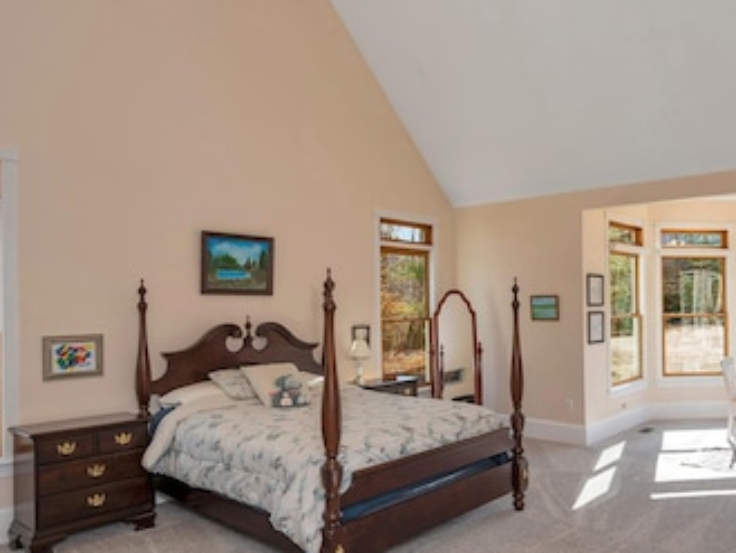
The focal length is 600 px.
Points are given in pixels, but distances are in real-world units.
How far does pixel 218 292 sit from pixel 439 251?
2.64 m

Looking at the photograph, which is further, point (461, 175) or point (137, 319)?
point (461, 175)

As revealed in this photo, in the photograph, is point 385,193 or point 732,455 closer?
point 732,455

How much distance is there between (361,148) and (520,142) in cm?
160

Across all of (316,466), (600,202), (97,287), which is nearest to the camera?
(316,466)

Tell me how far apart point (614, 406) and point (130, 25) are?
5633 millimetres

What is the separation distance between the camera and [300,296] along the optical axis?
5.79 meters

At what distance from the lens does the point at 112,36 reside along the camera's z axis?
4999 millimetres

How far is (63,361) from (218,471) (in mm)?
1464

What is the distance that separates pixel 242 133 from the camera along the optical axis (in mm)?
5548

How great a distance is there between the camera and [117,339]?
15.9 ft

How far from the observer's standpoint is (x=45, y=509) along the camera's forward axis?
4013 millimetres

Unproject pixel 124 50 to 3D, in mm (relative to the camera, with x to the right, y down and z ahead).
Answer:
(-1661, -1603, 5035)

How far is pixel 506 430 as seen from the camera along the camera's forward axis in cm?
408

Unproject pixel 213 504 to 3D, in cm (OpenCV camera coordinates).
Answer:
(-92, 146, 397)

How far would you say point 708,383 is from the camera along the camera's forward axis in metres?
6.68

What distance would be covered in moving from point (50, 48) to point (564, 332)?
482 cm

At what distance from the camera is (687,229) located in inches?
273

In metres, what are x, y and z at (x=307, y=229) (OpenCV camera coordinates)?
(-0.48, -0.41, 5.86)

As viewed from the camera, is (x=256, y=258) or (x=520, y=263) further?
(x=520, y=263)

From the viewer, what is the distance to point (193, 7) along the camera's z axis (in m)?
5.35

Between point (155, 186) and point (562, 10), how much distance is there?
11.1 feet

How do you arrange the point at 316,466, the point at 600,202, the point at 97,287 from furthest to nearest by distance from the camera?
the point at 600,202 > the point at 97,287 > the point at 316,466
